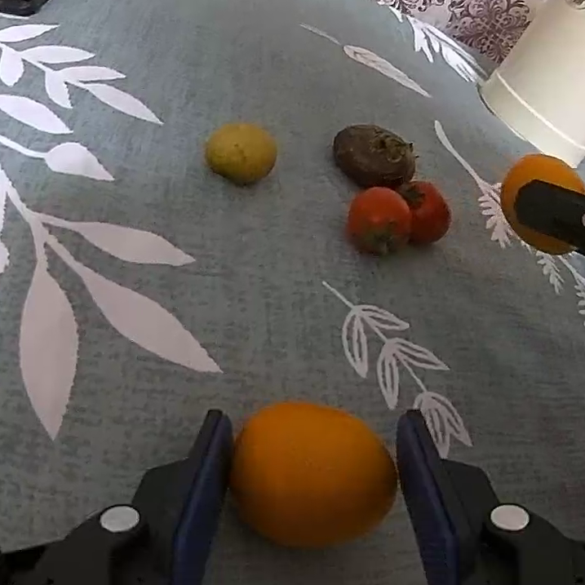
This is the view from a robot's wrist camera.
> A tool is carried from the small yellow fruit seen at column 240, row 152 straight over to the brown fruit seen at column 373, row 155. Does it head right or left in the picture?
right
> For a time-of-flight sensor at the lens, would the brown fruit seen at column 373, row 155 or the orange seen at column 313, row 473 return its echo earlier? Answer the brown fruit seen at column 373, row 155 or the orange seen at column 313, row 473.
the orange
> To bring the camera into contact with one of the brown fruit seen at column 373, row 155 or the orange seen at column 313, row 473, which needs more travel?
the brown fruit
> An arrow drawn on the photo from the small yellow fruit seen at column 240, row 152 to the brown fruit seen at column 373, row 155 points which way horizontally, left or right?
right
